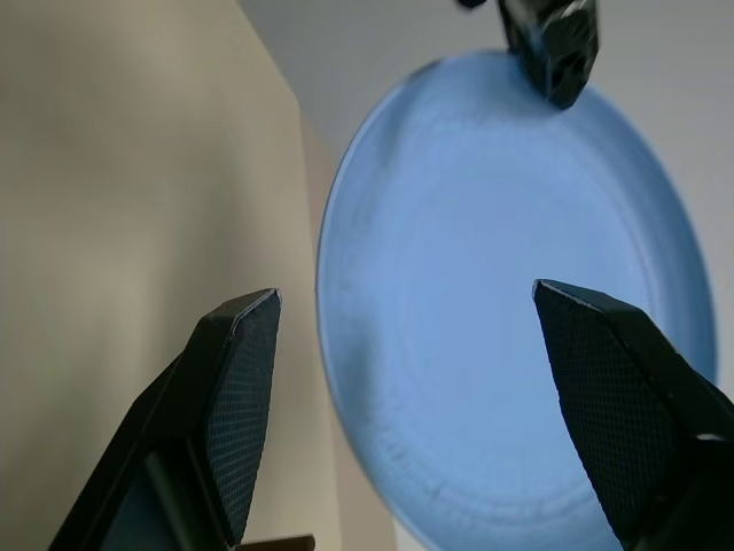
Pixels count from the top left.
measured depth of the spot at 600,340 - 7.5 cm
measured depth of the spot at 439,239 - 16.5 cm
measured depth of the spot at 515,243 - 18.3 cm
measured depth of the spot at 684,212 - 19.9 cm
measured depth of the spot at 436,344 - 15.3 cm
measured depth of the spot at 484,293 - 16.7 cm
